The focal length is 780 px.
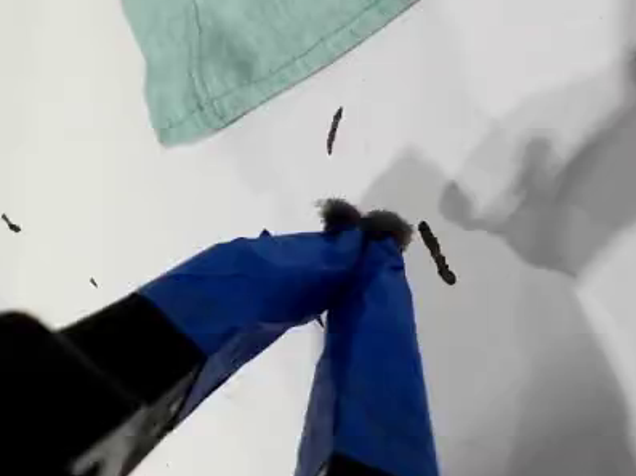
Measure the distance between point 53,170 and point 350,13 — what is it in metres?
0.12

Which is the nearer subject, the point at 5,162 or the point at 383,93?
the point at 383,93

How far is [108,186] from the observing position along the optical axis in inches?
9.52

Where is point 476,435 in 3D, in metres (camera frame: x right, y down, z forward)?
(0.036, 0.045, 0.175)

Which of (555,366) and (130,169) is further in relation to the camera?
(130,169)

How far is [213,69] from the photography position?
8.33 inches

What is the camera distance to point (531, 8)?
0.519ft

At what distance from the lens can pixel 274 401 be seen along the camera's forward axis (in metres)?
0.21

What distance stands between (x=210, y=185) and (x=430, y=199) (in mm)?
68

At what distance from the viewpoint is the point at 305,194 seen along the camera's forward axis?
197 mm

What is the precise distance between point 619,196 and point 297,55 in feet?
0.28

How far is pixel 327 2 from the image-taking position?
0.19m

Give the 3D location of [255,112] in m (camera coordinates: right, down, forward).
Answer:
(-0.016, -0.032, 0.204)

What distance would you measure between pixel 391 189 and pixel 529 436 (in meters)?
0.06

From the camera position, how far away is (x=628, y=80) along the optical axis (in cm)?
14.8

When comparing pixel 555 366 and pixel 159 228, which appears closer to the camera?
pixel 555 366

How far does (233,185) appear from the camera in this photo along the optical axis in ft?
0.69

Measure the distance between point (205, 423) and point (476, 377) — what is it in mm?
89

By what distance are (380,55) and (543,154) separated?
4.5 cm

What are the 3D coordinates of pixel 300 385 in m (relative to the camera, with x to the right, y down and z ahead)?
(-0.005, 0.039, 0.203)

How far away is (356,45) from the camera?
7.24 inches
